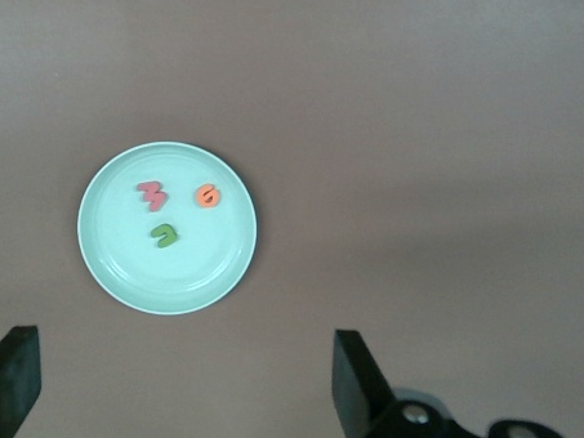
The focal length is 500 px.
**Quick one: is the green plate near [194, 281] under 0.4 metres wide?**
yes

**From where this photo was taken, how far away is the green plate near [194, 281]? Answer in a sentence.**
The distance from the camera to the green plate near [194, 281] is 58.2 centimetres.

